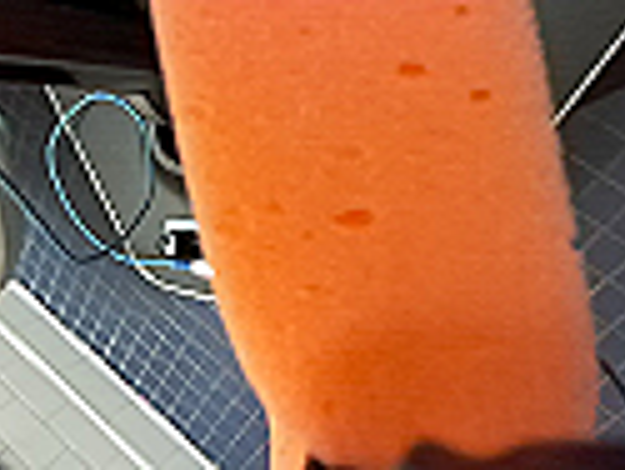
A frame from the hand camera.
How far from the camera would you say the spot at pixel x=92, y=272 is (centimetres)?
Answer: 99.0 centimetres.
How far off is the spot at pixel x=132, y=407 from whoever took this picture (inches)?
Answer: 41.0 inches.
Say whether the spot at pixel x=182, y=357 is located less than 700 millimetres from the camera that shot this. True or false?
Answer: False.
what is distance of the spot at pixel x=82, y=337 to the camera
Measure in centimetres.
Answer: 107.0 centimetres.
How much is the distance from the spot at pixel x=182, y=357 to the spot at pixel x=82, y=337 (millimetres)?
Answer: 308 millimetres.
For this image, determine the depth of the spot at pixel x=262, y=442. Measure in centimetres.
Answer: 95.9 centimetres.
